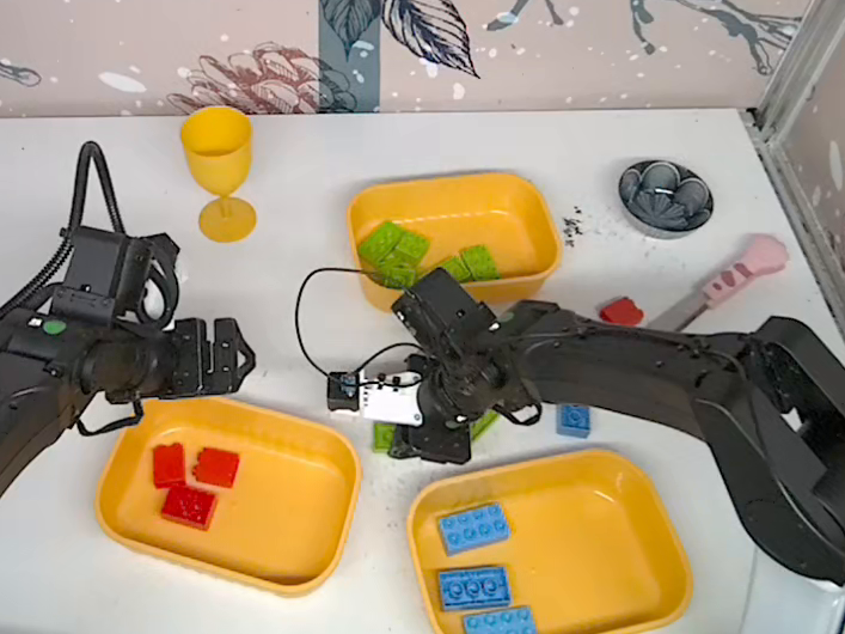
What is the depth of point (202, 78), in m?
1.25
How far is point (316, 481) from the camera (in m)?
0.90
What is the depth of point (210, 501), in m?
0.88
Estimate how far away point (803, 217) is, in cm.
119.9
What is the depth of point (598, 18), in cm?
119.1
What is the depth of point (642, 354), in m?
0.59
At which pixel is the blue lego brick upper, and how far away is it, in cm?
(478, 586), 81.2 cm
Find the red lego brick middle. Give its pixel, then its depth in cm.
(212, 467), 90.7 cm
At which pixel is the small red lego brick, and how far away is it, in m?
(166, 461), 0.917 m
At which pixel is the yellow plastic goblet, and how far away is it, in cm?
(216, 141), 105.6 cm
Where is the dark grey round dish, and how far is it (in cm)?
(659, 195), 113.3 cm
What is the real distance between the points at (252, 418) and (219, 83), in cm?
53.1
